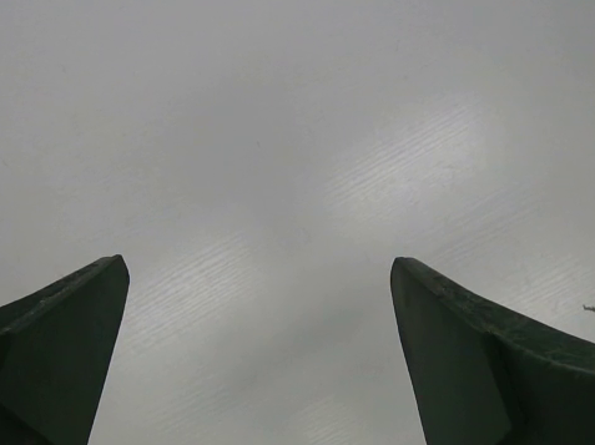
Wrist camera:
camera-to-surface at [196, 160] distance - 39.7 cm.
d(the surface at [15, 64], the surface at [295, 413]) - 36.8 cm.
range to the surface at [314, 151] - 40.6 cm.
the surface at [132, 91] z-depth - 40.3 cm.
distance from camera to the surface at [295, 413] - 37.2 cm.
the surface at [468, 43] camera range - 43.3 cm.
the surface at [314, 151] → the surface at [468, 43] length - 17.1 cm.
